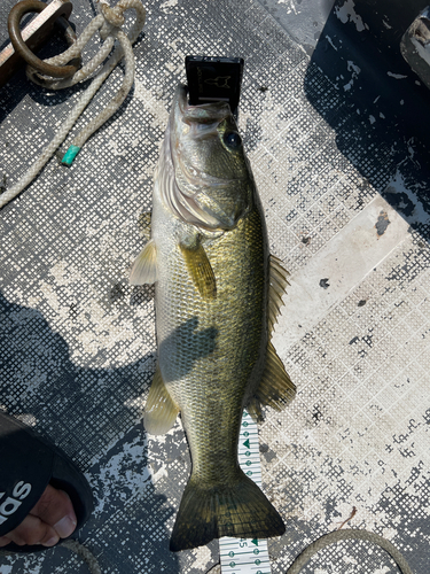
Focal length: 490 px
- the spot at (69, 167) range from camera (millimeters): 598
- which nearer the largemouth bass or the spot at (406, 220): largemouth bass
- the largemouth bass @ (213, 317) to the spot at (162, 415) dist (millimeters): 134
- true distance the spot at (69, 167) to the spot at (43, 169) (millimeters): 31
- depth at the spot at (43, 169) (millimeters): 596
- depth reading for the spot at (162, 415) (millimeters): 536
